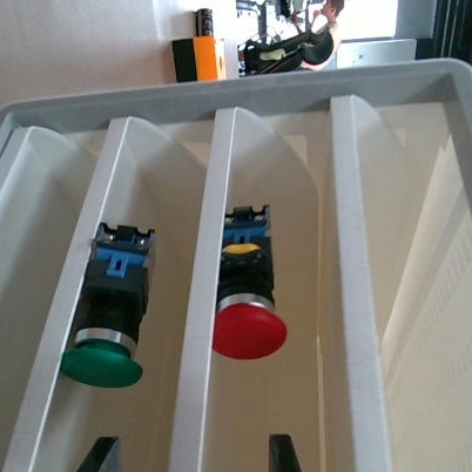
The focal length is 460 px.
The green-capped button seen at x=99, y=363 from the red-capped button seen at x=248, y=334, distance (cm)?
6.7
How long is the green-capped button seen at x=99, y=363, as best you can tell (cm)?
3.5
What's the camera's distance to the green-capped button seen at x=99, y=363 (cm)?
20.0
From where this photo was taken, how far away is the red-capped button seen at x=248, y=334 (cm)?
20.5
